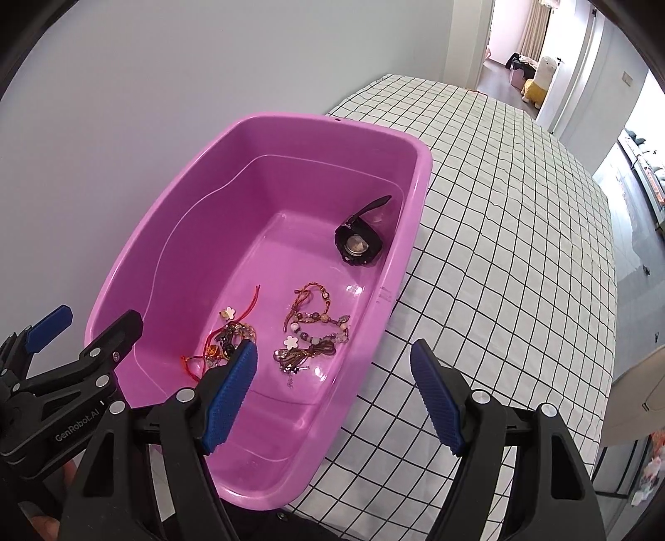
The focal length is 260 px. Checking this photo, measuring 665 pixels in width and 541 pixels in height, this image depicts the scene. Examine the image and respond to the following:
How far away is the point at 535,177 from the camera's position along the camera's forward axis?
1.483 ft

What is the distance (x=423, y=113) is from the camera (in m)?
0.55

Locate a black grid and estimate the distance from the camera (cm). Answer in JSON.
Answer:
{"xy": [519, 249], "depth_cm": 37.5}

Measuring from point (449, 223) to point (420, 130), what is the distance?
293 millimetres

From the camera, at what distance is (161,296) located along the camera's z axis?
0.25 metres

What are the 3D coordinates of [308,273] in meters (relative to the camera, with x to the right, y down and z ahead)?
(-0.036, -0.017, 0.375)

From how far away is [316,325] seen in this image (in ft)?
1.12

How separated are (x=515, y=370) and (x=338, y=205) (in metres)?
0.37

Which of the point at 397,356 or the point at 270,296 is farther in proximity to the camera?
the point at 270,296

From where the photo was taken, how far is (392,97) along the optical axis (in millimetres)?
595

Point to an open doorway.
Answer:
(524, 42)

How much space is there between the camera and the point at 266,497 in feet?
0.36

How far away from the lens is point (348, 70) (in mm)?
521

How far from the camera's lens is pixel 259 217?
38.7 centimetres

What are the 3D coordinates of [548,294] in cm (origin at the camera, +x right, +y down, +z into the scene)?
(38.6, 1.8, 33.9)

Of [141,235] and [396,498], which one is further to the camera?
[396,498]

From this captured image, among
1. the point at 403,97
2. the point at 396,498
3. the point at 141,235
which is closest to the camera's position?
the point at 141,235

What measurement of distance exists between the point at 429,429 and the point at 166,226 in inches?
15.93

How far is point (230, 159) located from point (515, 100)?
3.77m
